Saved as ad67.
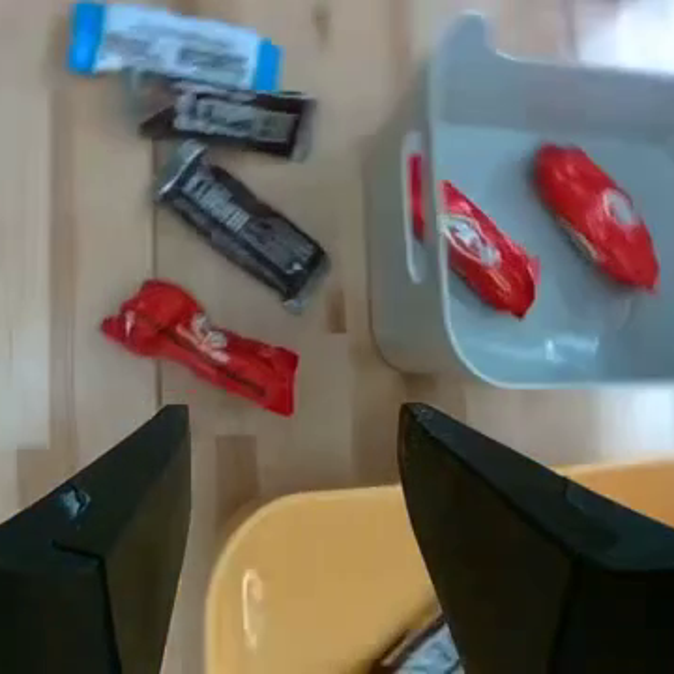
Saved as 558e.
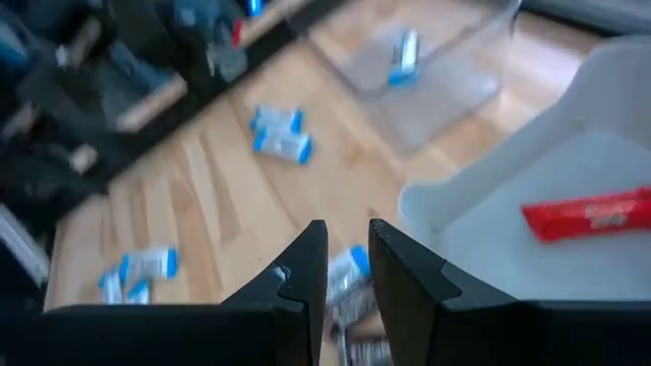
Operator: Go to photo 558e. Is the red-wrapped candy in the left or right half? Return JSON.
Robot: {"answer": "right"}
